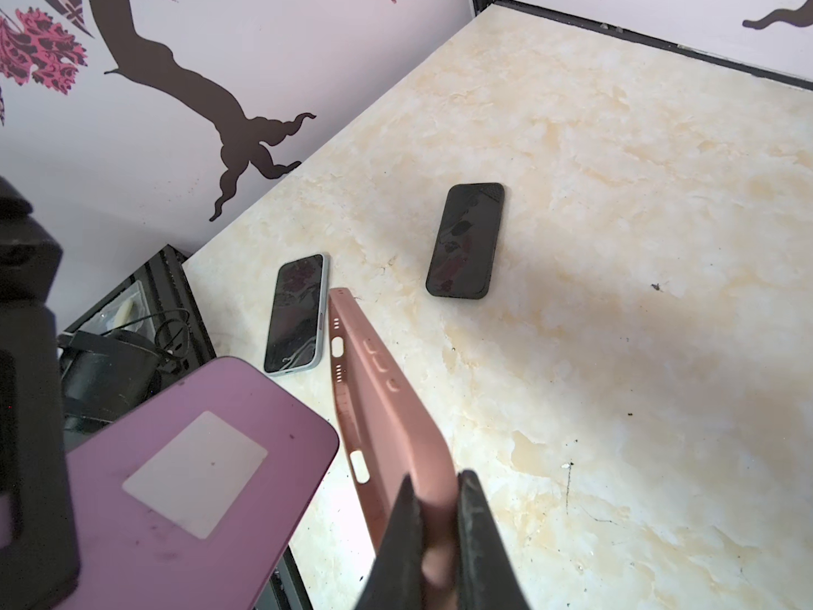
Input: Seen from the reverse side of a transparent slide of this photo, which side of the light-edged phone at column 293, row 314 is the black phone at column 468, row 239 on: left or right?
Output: Left
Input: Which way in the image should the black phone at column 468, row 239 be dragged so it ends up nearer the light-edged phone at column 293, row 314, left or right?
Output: Left
